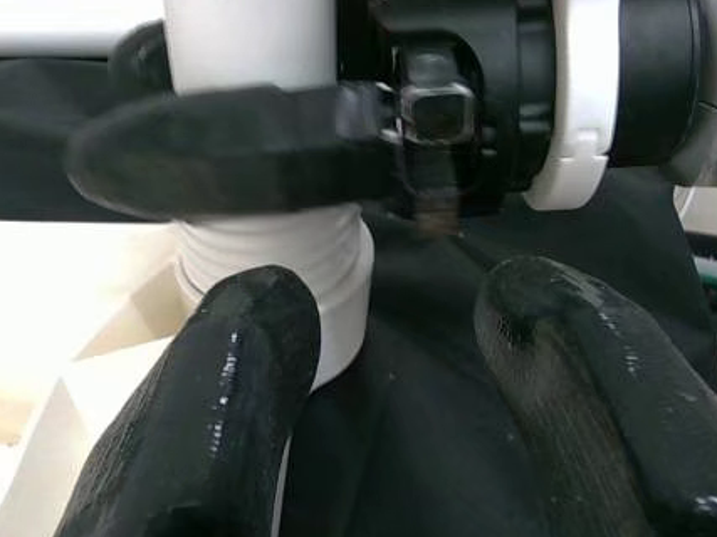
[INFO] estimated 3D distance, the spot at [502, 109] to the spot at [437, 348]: 4 inches
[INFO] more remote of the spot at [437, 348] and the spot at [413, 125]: The spot at [437, 348]
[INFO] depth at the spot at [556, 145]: 6 inches
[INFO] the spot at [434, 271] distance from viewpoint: 10 inches
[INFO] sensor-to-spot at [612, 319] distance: 3 inches
